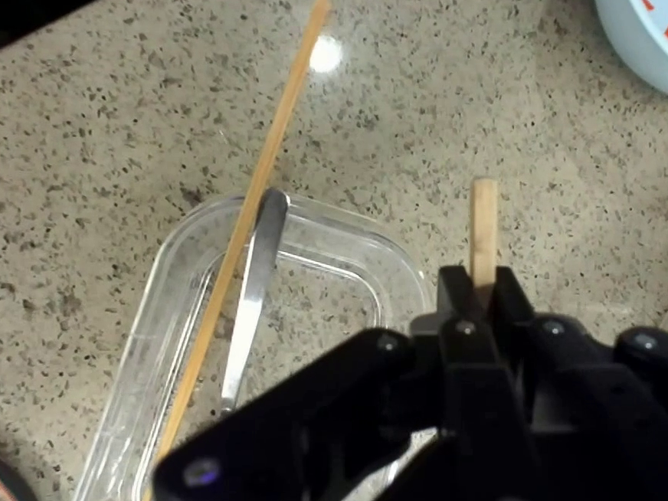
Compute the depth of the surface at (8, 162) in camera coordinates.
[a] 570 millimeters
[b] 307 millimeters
b
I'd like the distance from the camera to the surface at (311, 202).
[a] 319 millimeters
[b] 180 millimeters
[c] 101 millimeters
a
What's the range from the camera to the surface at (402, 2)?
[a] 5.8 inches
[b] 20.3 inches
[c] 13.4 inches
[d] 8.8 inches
c
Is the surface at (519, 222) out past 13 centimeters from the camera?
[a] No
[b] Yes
b
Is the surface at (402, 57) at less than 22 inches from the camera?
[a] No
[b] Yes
b
